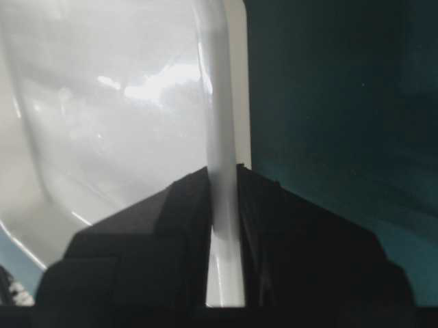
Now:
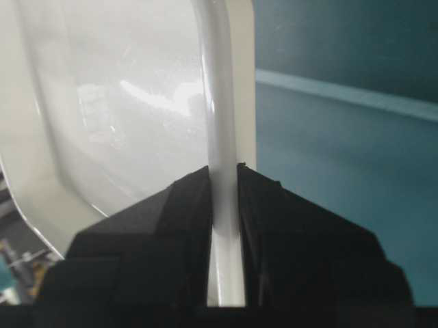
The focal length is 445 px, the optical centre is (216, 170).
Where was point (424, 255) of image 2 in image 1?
out of view
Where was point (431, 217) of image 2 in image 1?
out of view
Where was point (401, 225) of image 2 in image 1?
out of view
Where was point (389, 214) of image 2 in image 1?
out of view
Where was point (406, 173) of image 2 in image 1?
out of view
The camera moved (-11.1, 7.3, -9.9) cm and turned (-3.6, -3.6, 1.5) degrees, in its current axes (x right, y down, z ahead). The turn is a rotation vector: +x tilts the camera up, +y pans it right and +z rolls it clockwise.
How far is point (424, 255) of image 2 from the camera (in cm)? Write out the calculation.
Same point in image 1: out of view, so can't triangulate
Depth: about 36.1 cm
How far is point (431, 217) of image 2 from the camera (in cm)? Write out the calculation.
Same point in image 1: out of view, so can't triangulate
Depth: about 33.9 cm
